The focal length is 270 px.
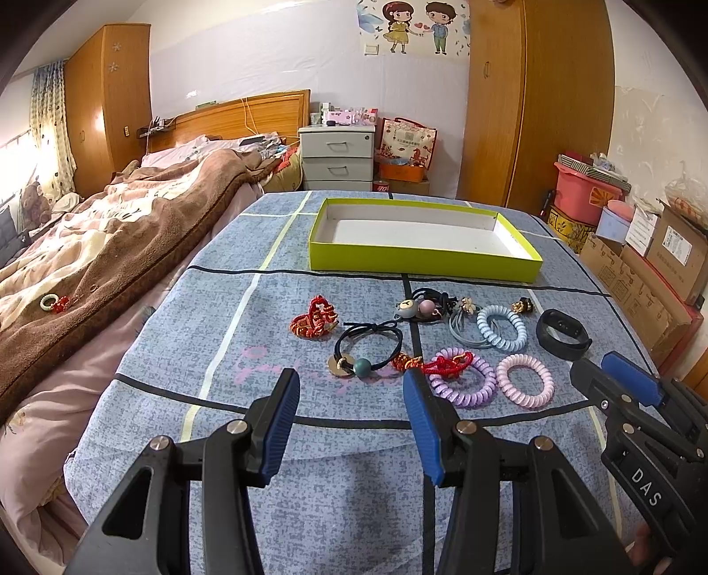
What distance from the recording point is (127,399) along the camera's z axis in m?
0.15

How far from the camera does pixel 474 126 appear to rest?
124.8 centimetres

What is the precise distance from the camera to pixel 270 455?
0.07 m

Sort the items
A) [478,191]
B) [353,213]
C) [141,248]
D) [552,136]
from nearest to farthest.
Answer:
1. [353,213]
2. [141,248]
3. [552,136]
4. [478,191]

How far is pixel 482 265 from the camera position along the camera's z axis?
0.888 ft

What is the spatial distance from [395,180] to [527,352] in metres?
1.58

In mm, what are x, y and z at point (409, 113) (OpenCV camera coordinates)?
(393, -1263, 1438)

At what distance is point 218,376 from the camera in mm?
182

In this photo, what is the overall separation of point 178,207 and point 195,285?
0.56m

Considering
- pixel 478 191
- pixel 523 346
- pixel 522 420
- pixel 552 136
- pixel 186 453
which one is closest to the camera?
pixel 186 453

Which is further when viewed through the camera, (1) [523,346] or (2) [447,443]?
(1) [523,346]

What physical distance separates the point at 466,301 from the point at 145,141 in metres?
2.54

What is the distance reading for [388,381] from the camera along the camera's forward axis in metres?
0.19

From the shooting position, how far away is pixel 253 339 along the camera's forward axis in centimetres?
21.4

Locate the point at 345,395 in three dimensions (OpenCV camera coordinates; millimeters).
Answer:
(-3, 60, 175)

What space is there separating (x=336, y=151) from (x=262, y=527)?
1.47 metres

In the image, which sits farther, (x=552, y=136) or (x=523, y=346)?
(x=552, y=136)

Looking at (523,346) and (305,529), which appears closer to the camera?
(305,529)

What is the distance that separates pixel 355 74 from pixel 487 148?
986 millimetres

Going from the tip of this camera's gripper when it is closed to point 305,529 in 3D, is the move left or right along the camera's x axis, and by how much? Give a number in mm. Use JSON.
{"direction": "left", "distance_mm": 23}

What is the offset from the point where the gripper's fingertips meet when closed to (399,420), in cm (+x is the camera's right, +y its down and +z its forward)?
(3.2, 3.8, 2.8)

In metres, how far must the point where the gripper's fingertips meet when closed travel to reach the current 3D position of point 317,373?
0.07

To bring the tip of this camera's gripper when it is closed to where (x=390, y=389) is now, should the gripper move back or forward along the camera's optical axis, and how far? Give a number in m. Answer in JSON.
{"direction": "forward", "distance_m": 0.049}

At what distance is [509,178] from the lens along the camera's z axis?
37.00 inches

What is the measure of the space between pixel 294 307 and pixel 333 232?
0.15m

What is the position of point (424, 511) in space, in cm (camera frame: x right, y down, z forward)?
(4.2, 11.5, 11.5)

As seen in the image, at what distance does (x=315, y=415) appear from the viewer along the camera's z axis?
163mm
